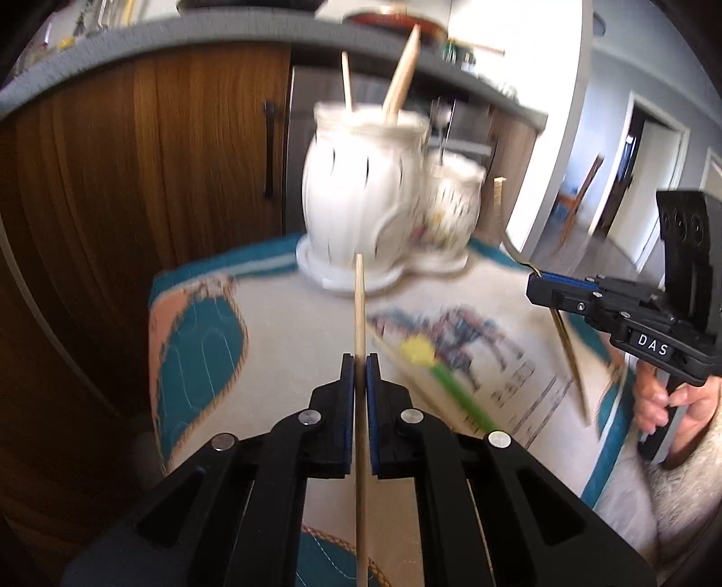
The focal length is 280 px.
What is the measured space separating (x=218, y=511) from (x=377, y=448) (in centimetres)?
4.5

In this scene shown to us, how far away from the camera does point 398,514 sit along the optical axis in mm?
115

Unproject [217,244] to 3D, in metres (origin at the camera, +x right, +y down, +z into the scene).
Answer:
(-0.217, -0.080, 0.387)

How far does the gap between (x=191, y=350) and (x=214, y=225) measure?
0.854 feet

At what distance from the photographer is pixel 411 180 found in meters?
0.178

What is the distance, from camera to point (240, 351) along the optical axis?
0.181m

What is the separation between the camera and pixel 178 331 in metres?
0.180

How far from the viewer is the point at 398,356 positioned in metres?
0.200

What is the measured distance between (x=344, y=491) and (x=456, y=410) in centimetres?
9.2

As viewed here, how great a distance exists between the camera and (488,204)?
864 millimetres

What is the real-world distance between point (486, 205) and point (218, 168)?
2.769 ft

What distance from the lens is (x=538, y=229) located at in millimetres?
1089

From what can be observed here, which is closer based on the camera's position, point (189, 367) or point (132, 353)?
point (189, 367)

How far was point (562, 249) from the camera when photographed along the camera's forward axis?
73.35 inches

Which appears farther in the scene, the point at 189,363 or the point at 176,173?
the point at 176,173

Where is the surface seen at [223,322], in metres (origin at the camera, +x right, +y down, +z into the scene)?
(-0.103, 0.020, 0.195)

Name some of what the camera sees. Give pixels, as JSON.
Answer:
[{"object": "light stiff chopstick", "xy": [359, 307]}]

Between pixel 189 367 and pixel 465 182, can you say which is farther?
pixel 465 182
